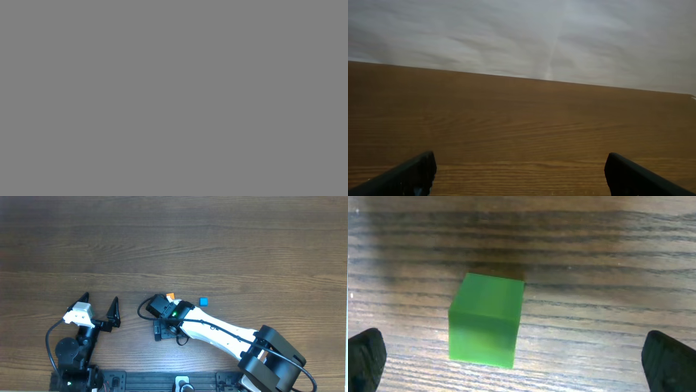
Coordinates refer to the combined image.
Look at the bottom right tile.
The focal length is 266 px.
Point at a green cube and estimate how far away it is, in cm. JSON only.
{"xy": [487, 319], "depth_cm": 9.3}
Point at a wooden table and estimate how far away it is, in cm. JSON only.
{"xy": [645, 210], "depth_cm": 9.7}
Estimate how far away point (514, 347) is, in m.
0.10
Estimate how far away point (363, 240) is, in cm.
11.4
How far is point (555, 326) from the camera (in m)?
0.12
